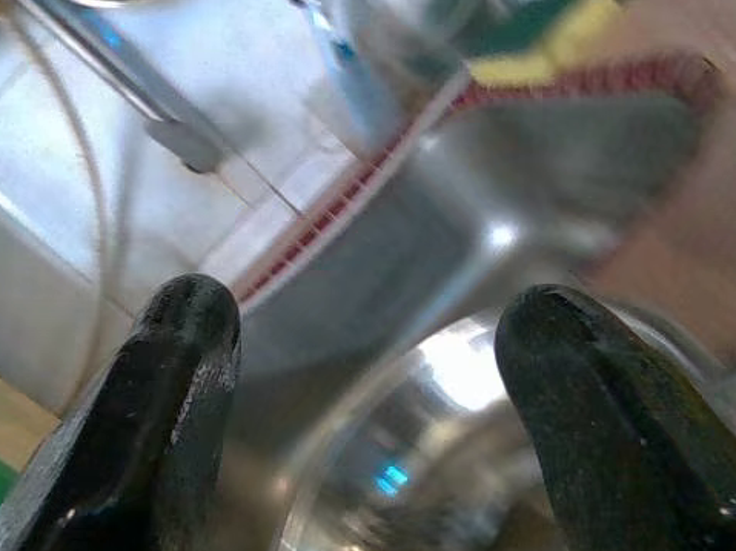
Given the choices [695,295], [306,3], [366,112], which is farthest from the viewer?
[366,112]

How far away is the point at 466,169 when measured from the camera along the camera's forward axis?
1.811 feet

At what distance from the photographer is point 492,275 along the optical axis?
0.583 m

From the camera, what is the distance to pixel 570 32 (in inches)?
16.18

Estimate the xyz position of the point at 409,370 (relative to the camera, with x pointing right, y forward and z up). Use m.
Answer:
(0.015, 0.231, -0.035)

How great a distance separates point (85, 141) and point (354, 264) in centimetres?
27.4

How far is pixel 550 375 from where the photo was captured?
90 millimetres

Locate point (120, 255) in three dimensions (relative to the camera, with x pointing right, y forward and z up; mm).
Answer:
(-243, 590, 20)

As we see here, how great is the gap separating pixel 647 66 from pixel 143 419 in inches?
13.45

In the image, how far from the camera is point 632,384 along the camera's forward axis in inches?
2.87

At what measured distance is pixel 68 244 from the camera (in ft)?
1.883

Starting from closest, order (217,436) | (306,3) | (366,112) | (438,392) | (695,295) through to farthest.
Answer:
(217,436), (695,295), (438,392), (306,3), (366,112)

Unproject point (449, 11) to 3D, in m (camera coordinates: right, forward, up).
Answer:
(0.066, 0.508, 0.216)

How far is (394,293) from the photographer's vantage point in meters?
0.587

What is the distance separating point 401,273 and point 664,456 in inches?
20.42

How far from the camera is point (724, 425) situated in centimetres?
6.9

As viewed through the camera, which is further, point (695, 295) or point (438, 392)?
point (438, 392)

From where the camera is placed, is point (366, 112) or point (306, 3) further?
point (366, 112)

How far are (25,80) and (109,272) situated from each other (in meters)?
0.190

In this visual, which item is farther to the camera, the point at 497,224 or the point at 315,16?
the point at 497,224

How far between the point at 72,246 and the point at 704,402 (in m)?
0.599

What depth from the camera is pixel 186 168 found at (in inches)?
23.20

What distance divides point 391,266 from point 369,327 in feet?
0.204
